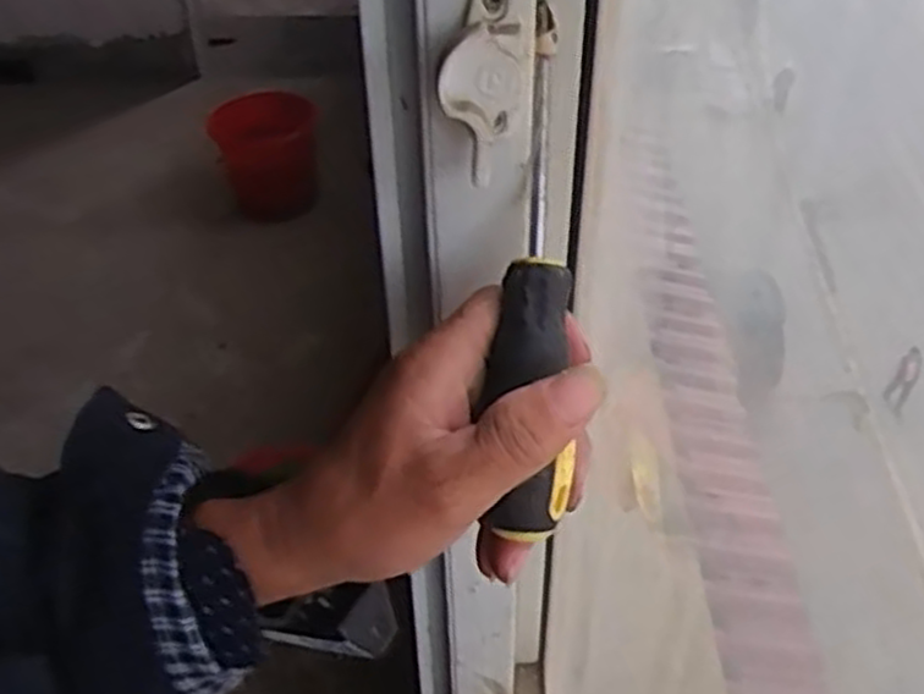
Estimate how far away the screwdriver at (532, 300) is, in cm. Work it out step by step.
Edge pixels: (538, 64), (547, 536)
Real size across the line of sight ≈ 17.7 cm
Apparent size = sqrt((547 - 538)^2 + (536 - 64)^2) = 472 px
Focal length ≈ 920 px
Depth = focal length * real size / apparent size = 920 * 17.7 / 472 = 34.5 cm
